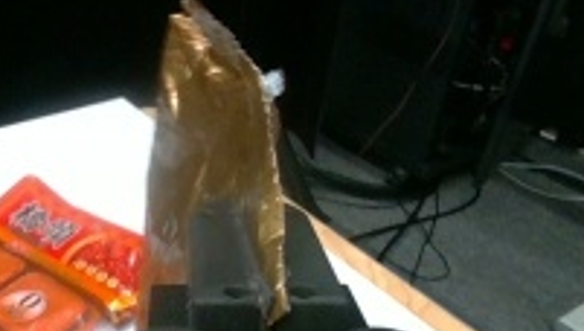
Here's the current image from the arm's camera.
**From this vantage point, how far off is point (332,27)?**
I'd say 160.7 cm.

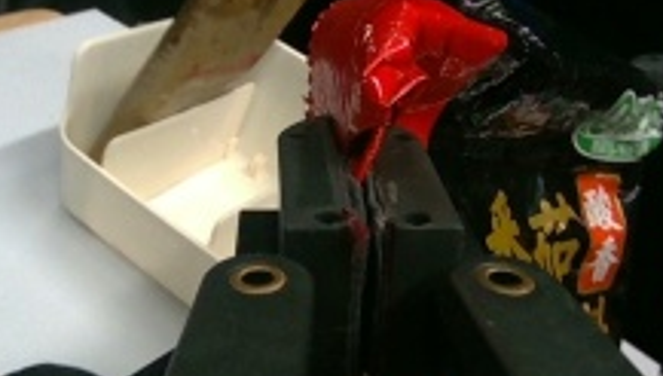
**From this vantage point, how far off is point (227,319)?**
I'd say 6.6 cm.

